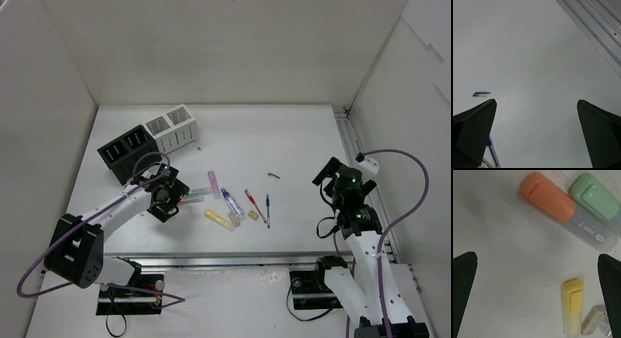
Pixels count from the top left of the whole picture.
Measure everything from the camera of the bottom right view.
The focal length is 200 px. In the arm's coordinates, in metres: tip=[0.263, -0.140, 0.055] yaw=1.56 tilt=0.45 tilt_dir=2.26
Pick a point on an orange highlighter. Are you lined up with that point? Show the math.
Orange highlighter: at (548, 202)
Spot straight below the gripper: (522, 230)
Offset right in the picture ≈ 0.017 m
Offset up in the picture ≈ 0.032 m
Picture right, in the arm's axes = (cos(yaw), sin(yaw)) = (cos(1.56), sin(1.56)) = (0.011, 1.000)
Picture up, in the arm's axes = (-sin(yaw), cos(yaw)) = (-1.000, 0.011)
Move = offset right × picture right + offset up × picture up = 0.017 × (0.011, 1.000) + 0.032 × (-1.000, 0.011) = (-0.032, 0.017) m
Target = tip + move = (0.263, -0.140) + (-0.032, 0.017) = (0.231, -0.123) m
Distance to move = √((-0.032)² + 0.017²) = 0.036 m
Lined up (within 0.02 m)? 0.036 ≥ 0.02, so no
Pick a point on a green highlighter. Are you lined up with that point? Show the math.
Green highlighter: at (602, 204)
Spot straight below the gripper: (522, 230)
Offset right in the picture ≈ 0.068 m
Offset up in the picture ≈ 0.021 m
Picture right, in the arm's axes = (cos(yaw), sin(yaw)) = (cos(1.56), sin(1.56)) = (0.011, 1.000)
Picture up, in the arm's axes = (-sin(yaw), cos(yaw)) = (-1.000, 0.011)
Move = offset right × picture right + offset up × picture up = 0.068 × (0.011, 1.000) + 0.021 × (-1.000, 0.011) = (-0.020, 0.068) m
Target = tip + move = (0.263, -0.140) + (-0.020, 0.068) = (0.243, -0.072) m
Distance to move = √((-0.020)² + 0.068²) = 0.071 m
Lined up (within 0.02 m)? 0.071 ≥ 0.02, so no
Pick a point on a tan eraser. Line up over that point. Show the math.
Tan eraser: at (592, 319)
Spot straight below the gripper: (522, 230)
Offset right in the picture ≈ 0.089 m
Offset up in the picture ≈ -0.163 m
Picture right, in the arm's axes = (cos(yaw), sin(yaw)) = (cos(1.56), sin(1.56)) = (0.011, 1.000)
Picture up, in the arm's axes = (-sin(yaw), cos(yaw)) = (-1.000, 0.011)
Move = offset right × picture right + offset up × picture up = 0.089 × (0.011, 1.000) + (-0.163) × (-1.000, 0.011) = (0.164, 0.087) m
Target = tip + move = (0.263, -0.140) + (0.164, 0.087) = (0.427, -0.053) m
Distance to move = √(0.164² + 0.087²) = 0.186 m
Lined up before the move (within 0.02 m)? 0.186 ≥ 0.02, so no
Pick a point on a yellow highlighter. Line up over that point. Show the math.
Yellow highlighter: at (572, 308)
Spot straight below the gripper: (522, 230)
Offset right in the picture ≈ 0.050 m
Offset up in the picture ≈ -0.112 m
Picture right, in the arm's axes = (cos(yaw), sin(yaw)) = (cos(1.56), sin(1.56)) = (0.011, 1.000)
Picture up, in the arm's axes = (-sin(yaw), cos(yaw)) = (-1.000, 0.011)
Move = offset right × picture right + offset up × picture up = 0.050 × (0.011, 1.000) + (-0.112) × (-1.000, 0.011) = (0.113, 0.049) m
Target = tip + move = (0.263, -0.140) + (0.113, 0.049) = (0.376, -0.091) m
Distance to move = √(0.113² + 0.049²) = 0.123 m
Lined up before the move (within 0.02 m)? 0.123 ≥ 0.02, so no
